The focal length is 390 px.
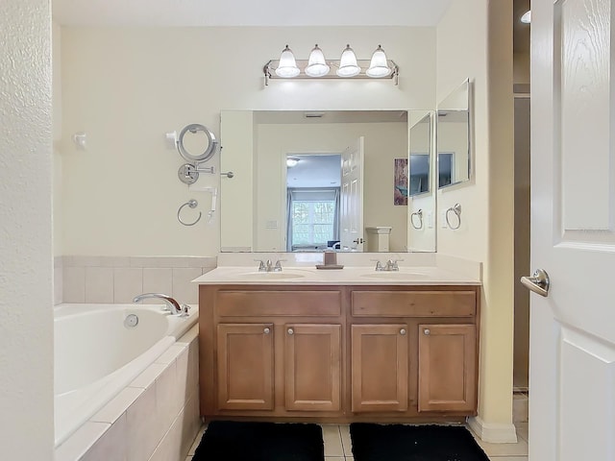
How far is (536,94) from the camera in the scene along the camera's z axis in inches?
42.3

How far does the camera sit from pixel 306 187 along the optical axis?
260cm

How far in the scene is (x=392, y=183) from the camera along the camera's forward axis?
2629 millimetres

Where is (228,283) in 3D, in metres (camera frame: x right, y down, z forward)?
(-0.42, 0.28, 2.05)

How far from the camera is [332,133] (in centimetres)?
261

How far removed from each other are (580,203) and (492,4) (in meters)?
1.54

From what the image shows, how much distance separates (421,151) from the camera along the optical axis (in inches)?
103

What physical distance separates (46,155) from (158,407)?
113 cm

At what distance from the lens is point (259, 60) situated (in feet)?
8.52

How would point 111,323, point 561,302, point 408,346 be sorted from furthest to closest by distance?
point 111,323
point 408,346
point 561,302

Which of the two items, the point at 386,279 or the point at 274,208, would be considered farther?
the point at 274,208

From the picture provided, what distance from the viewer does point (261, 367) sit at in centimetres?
203

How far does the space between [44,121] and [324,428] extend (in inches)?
76.4

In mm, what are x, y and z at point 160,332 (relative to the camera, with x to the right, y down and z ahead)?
(-862, 602, 2270)

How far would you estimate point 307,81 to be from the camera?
8.54 ft

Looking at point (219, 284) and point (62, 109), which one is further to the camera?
point (62, 109)

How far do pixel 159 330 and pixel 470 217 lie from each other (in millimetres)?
1904

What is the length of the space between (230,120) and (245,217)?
662 millimetres

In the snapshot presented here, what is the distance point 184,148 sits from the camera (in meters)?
2.58

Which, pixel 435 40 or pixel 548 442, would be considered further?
pixel 435 40

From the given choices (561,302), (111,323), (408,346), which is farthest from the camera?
(111,323)

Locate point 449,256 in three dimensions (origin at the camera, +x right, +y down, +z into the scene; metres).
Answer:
(0.88, 0.16, 2.40)

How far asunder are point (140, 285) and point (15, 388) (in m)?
2.10
